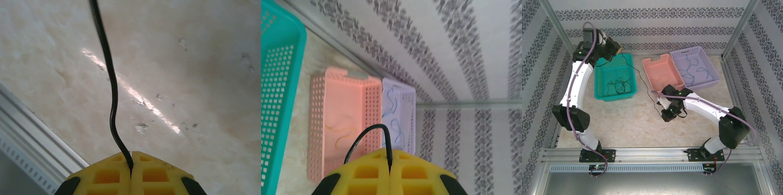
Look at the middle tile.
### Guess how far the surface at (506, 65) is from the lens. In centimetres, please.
About 50.1 cm.

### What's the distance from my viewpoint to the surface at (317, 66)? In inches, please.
About 17.3 in.

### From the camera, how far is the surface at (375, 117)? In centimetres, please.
About 53.4 cm.

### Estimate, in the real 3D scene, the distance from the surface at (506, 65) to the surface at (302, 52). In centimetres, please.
About 57.2 cm.

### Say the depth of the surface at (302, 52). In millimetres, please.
About 303 mm.

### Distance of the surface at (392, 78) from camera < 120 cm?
Yes.

